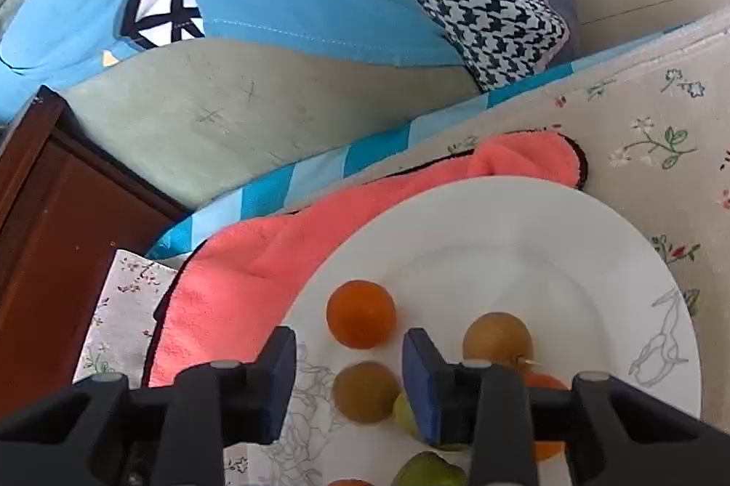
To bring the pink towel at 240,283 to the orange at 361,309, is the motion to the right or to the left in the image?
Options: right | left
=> right
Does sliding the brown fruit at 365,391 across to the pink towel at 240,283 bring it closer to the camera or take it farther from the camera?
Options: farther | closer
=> farther
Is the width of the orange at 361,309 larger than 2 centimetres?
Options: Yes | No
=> Yes
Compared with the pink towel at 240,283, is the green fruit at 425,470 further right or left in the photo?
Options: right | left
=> right
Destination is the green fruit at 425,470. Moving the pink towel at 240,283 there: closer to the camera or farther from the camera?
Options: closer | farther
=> closer
